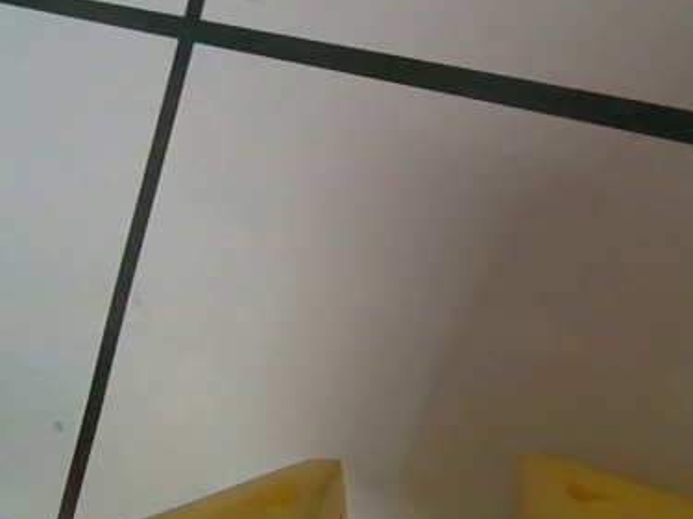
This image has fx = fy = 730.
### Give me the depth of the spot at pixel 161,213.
Approximately 0.129 metres

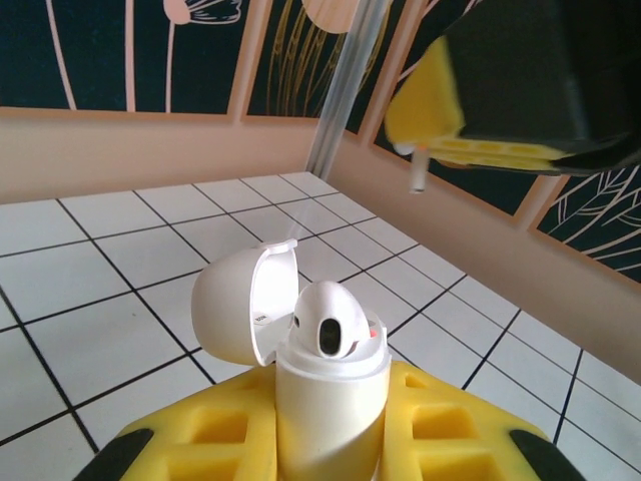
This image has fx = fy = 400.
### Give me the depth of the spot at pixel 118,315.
Approximately 0.377 metres

